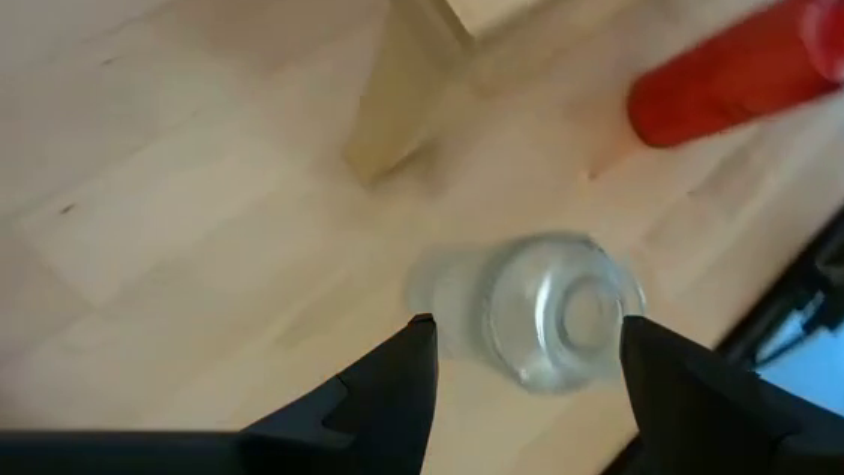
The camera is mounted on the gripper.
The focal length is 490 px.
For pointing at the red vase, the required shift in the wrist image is up.
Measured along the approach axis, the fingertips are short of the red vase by 5.0 in.
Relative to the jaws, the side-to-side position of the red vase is 4.8 in to the right.
